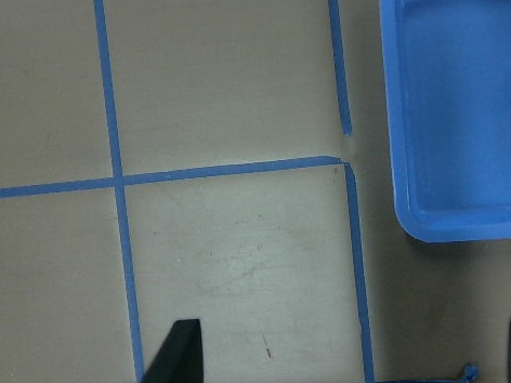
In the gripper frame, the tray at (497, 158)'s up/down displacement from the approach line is 0.4 cm up.
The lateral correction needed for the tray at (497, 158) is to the right.
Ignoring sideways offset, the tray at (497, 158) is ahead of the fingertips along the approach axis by 34.7 cm.
